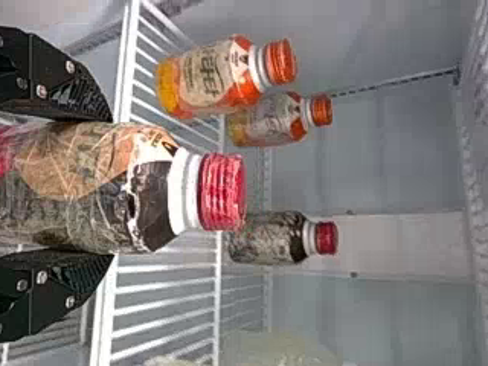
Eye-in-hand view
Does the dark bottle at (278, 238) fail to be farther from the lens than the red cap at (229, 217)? no
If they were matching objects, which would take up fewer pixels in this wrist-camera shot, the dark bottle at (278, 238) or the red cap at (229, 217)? the dark bottle
